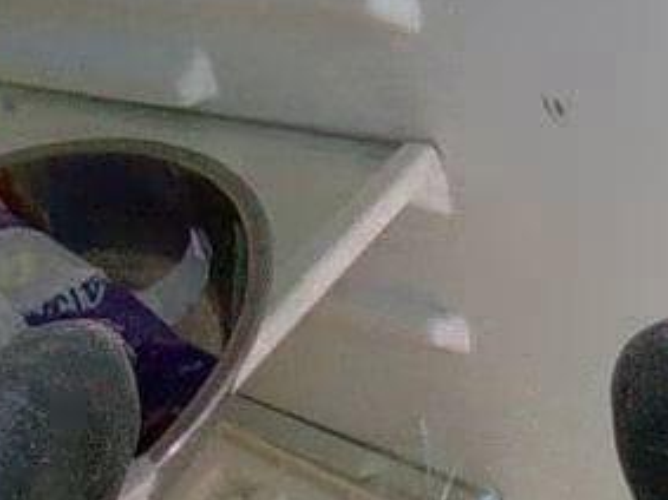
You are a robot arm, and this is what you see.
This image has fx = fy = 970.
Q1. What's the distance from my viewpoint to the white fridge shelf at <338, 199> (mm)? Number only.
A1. 287

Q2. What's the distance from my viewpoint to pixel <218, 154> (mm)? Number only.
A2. 320

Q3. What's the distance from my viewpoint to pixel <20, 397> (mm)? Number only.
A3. 76

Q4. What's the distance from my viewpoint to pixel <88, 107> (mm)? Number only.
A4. 370

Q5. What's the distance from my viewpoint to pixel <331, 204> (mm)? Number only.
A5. 287

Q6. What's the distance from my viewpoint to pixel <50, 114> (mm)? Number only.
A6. 382

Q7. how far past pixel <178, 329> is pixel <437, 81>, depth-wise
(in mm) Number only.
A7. 55

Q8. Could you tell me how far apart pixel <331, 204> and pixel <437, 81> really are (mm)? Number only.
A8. 47

